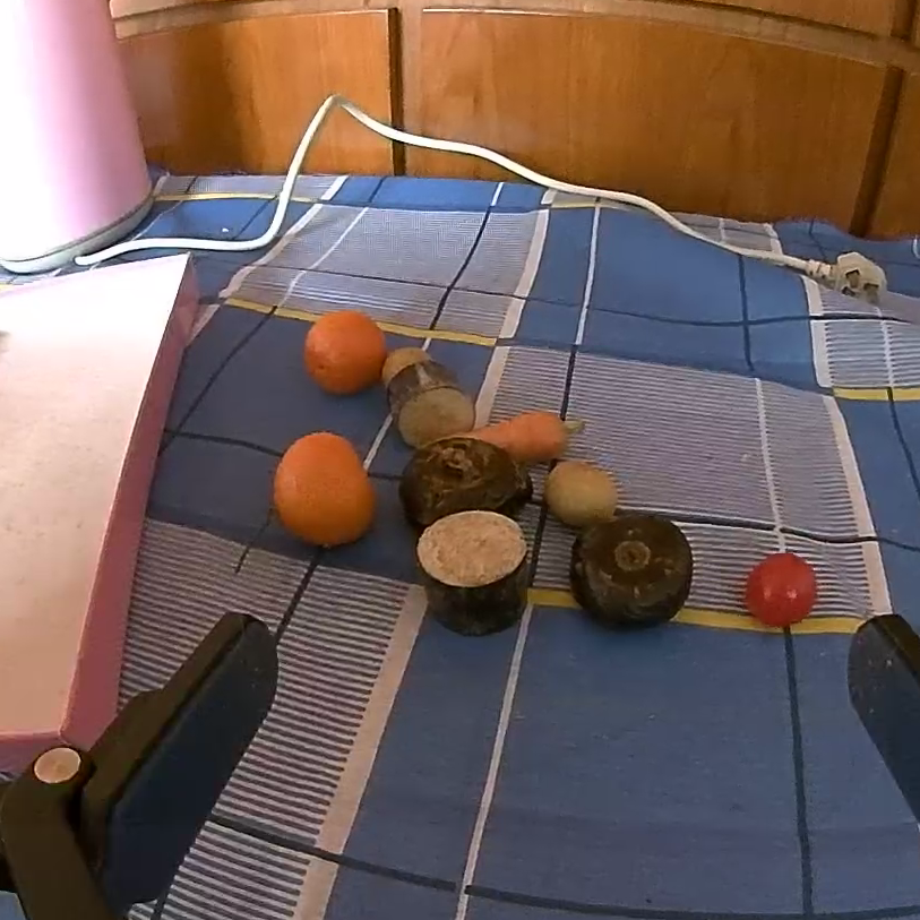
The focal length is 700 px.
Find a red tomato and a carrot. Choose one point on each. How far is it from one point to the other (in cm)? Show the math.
Red tomato: at (780, 589), depth ≈ 22.2 cm
Carrot: at (529, 435), depth ≈ 27.8 cm
Difference across the image ≈ 10.0 cm
Depth difference = 27.8 - 22.2 = 5.6 cm
Straight-line distance = √(difference across the image² + depth difference²) = √(10.0² + 5.6²) = 11.5 cm
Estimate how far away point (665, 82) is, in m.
0.474
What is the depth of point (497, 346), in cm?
35.1
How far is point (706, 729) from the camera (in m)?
0.194
